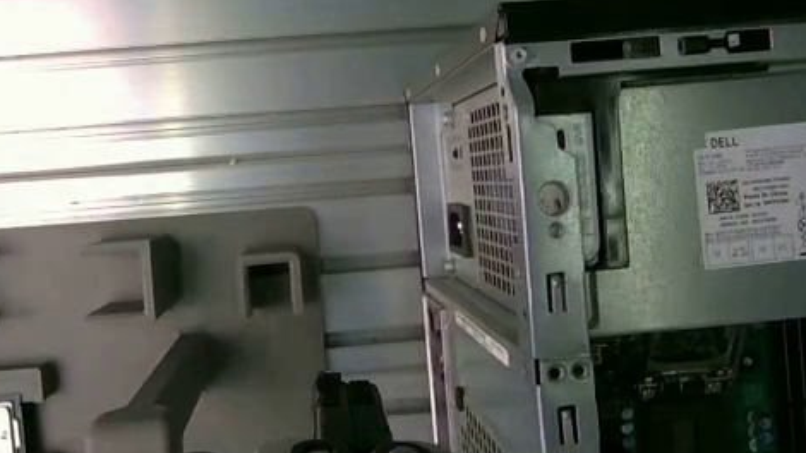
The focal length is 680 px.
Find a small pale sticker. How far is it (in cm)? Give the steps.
Position in the image: (784, 191)
Endpoints: (779, 126), (793, 259)
Apparent span = √((793 − 779)² + (259 − 126)²) = 134 px
Actual span ≈ 4.2 cm
Depth = focal length × actual span / apparent span = 680 × 4.2 / 134 = 21.3 cm
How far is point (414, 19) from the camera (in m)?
0.363
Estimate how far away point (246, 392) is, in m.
0.358
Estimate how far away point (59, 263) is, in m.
0.354
